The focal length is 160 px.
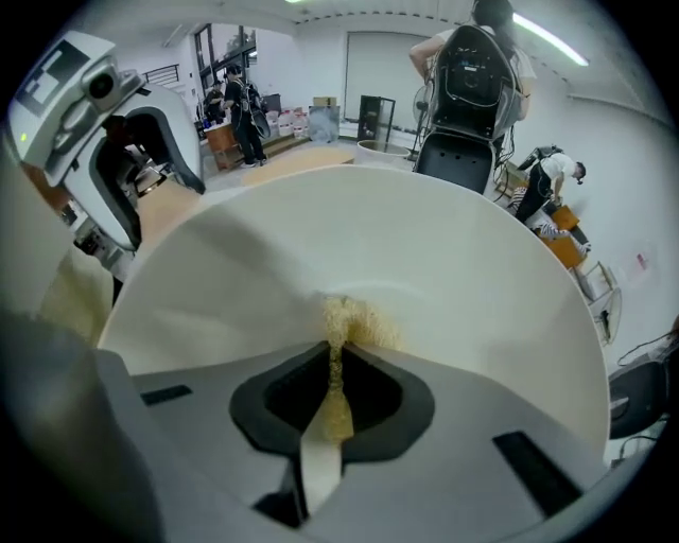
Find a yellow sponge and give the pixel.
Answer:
(351, 319)

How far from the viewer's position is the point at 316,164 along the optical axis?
1119 millimetres

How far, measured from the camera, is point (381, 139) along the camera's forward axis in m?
2.927

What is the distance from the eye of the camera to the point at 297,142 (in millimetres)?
3040

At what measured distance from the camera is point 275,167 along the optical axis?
109.8cm

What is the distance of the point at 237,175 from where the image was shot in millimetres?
2204

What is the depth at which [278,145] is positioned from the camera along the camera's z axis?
2.776m

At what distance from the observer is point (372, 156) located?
155.1 centimetres

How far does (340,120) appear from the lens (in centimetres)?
321.4
